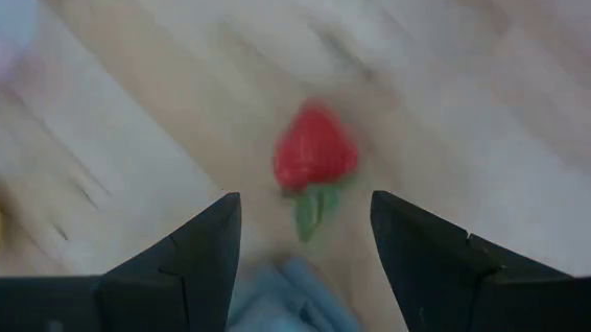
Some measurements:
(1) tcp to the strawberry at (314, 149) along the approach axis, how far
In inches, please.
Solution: 0.8 inches
